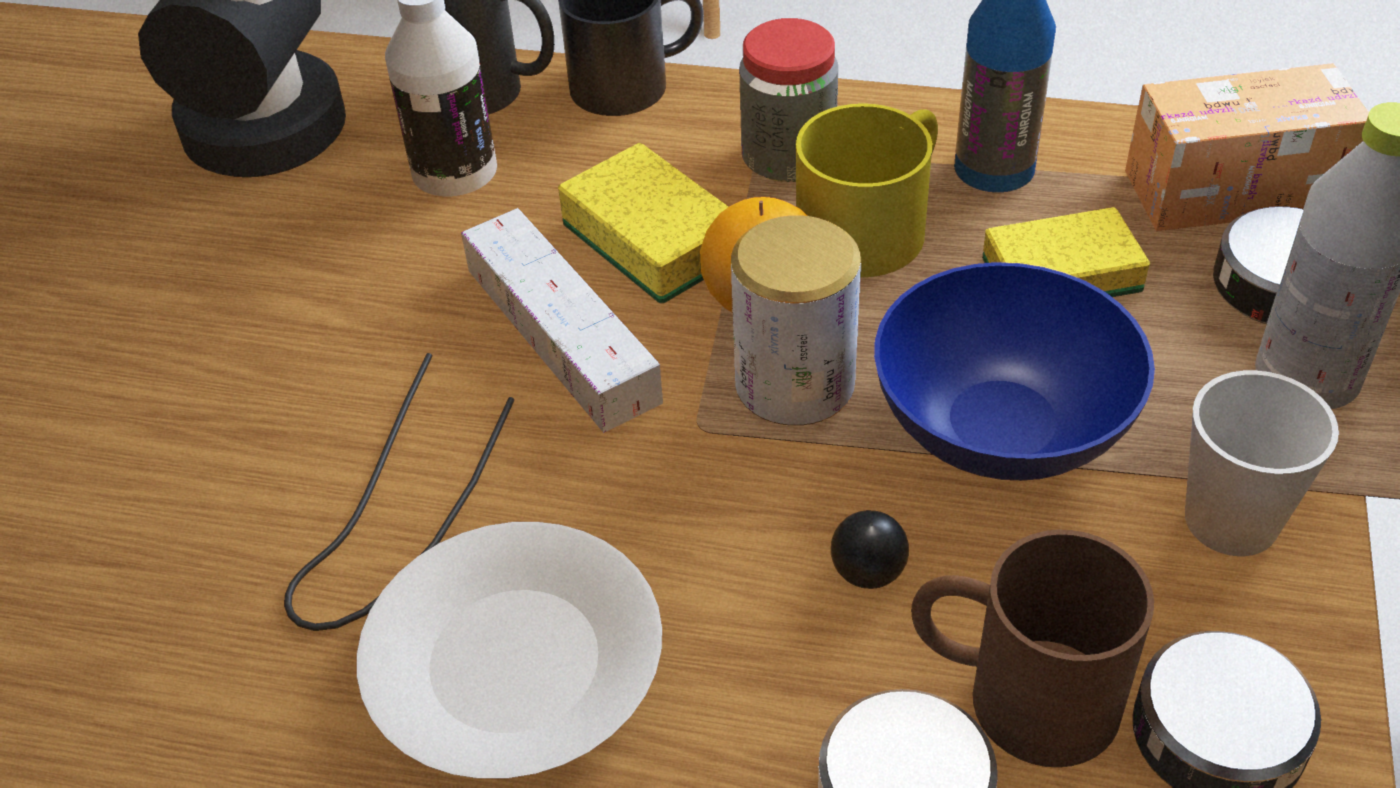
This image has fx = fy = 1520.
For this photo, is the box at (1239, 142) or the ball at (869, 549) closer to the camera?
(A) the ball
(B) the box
A
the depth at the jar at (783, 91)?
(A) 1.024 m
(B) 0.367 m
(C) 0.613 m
A
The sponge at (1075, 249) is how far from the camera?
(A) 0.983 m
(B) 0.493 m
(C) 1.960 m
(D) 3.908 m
A
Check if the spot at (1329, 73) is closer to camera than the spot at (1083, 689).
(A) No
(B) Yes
A
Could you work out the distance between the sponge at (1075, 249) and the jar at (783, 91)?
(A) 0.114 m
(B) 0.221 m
B
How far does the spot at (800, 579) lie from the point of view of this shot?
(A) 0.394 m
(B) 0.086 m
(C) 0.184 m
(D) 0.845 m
D
